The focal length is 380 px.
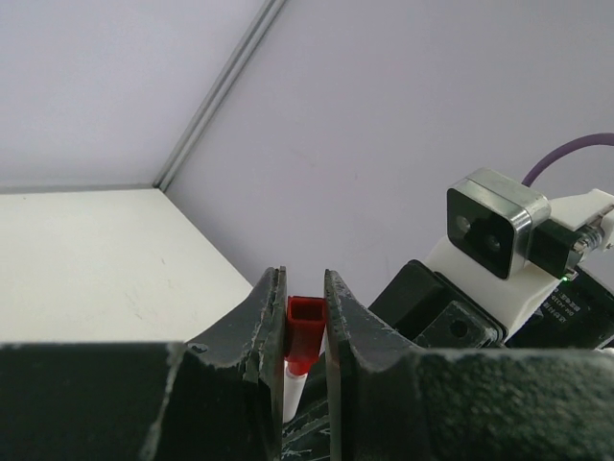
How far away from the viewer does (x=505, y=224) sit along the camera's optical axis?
0.16m

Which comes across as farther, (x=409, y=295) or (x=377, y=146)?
(x=377, y=146)

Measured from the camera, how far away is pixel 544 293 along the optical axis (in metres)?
0.17

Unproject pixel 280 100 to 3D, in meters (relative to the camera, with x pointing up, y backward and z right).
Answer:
(0.287, -0.804, -0.057)

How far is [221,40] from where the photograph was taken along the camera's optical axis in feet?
2.48

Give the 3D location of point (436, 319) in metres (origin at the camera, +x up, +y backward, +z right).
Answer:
(-0.039, -0.174, 0.060)

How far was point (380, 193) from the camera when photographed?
738 millimetres

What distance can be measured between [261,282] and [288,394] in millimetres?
53

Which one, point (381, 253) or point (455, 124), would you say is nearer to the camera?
point (455, 124)

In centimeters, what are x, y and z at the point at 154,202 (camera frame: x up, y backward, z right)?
(7.2, -84.0, -34.2)

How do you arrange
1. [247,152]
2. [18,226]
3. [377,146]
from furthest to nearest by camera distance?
[247,152], [377,146], [18,226]

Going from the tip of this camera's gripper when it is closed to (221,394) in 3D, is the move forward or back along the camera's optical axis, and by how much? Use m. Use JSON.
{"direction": "back", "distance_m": 0.102}

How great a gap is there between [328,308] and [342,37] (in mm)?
754

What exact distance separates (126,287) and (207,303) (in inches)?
5.98

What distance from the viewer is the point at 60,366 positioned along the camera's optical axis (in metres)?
0.03

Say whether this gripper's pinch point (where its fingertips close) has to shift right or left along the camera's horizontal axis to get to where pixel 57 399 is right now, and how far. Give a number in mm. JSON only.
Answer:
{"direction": "left", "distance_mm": 21}

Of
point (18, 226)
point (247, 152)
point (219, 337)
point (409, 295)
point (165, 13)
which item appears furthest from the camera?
point (247, 152)

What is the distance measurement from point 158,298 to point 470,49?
0.69m

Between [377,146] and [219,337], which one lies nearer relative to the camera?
[219,337]

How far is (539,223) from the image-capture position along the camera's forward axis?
163mm

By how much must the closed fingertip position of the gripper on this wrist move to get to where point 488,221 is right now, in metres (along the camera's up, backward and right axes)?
(0.024, -0.020, 0.082)

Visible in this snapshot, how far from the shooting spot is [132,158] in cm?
80.3

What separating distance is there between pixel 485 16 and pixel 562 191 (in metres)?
0.32

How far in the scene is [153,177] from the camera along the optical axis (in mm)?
906

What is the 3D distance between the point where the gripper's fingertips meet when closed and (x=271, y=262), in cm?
70.8

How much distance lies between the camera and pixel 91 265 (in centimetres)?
58.9

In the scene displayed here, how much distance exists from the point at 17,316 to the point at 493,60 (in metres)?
0.80
